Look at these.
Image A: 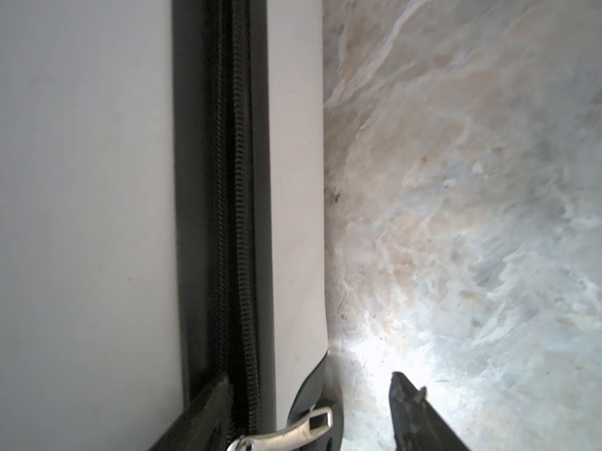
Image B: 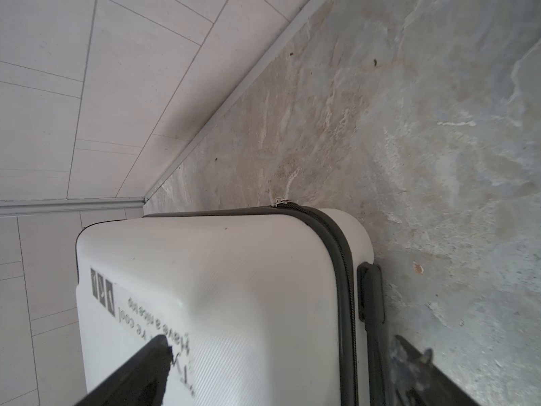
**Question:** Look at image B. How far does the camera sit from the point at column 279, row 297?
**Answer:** Relative to the camera, the point at column 279, row 297 sits at a depth of 12.5 centimeters.

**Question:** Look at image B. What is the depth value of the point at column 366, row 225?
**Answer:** The distance from the camera to the point at column 366, row 225 is 25.5 centimeters.

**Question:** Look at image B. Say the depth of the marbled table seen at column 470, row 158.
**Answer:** Relative to the camera, the marbled table seen at column 470, row 158 sits at a depth of 19.2 centimeters.

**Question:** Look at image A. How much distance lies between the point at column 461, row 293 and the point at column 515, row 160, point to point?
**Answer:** A string stretched from the point at column 461, row 293 to the point at column 515, row 160 would measure 7.8 centimeters.

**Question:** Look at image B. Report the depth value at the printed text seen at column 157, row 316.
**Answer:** The printed text seen at column 157, row 316 lies at roughly 13.6 centimeters from the camera.

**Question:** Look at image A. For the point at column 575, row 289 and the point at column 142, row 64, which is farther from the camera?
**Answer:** Seen from the camera, of the point at column 575, row 289 and the point at column 142, row 64 the further one is the point at column 575, row 289.

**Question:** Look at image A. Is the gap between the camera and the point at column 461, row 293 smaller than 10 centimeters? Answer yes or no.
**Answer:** No

